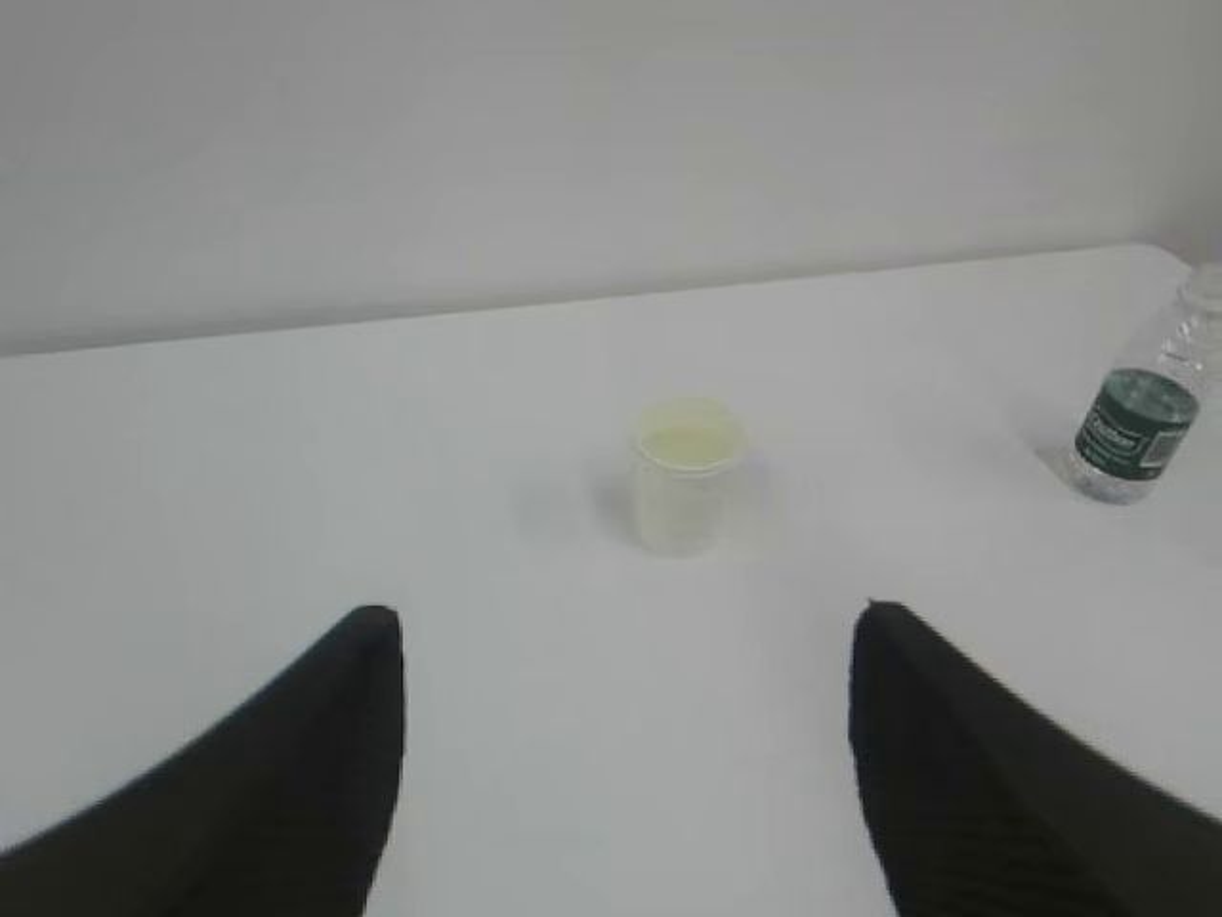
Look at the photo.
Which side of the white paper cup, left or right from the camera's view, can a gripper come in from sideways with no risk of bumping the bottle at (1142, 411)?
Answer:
left
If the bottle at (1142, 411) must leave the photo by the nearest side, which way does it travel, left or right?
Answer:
right
